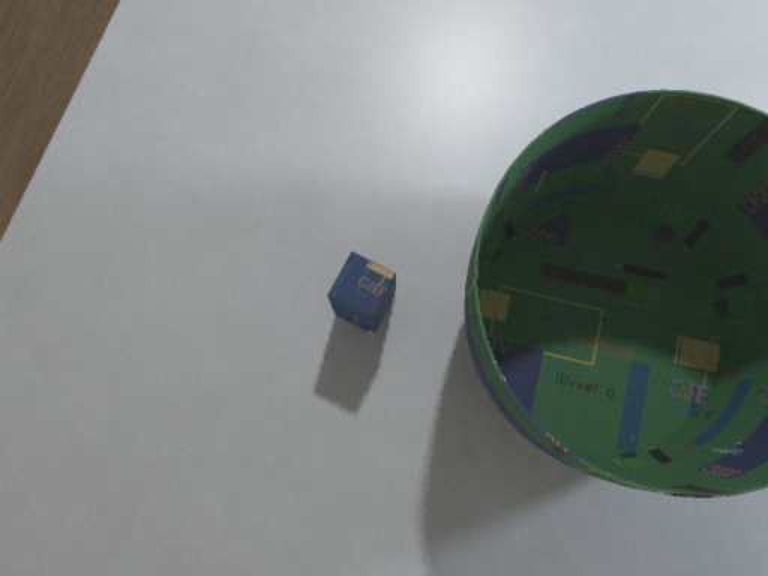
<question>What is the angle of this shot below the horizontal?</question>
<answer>78°</answer>
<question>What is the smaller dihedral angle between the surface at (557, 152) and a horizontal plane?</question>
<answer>87°</answer>
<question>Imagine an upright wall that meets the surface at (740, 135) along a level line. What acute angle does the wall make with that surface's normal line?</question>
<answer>89°</answer>
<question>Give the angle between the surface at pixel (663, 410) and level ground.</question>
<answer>0°</answer>
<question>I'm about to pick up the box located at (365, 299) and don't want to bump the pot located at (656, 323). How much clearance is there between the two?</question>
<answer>5.3 cm</answer>
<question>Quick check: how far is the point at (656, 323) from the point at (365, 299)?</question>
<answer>26.3 cm</answer>
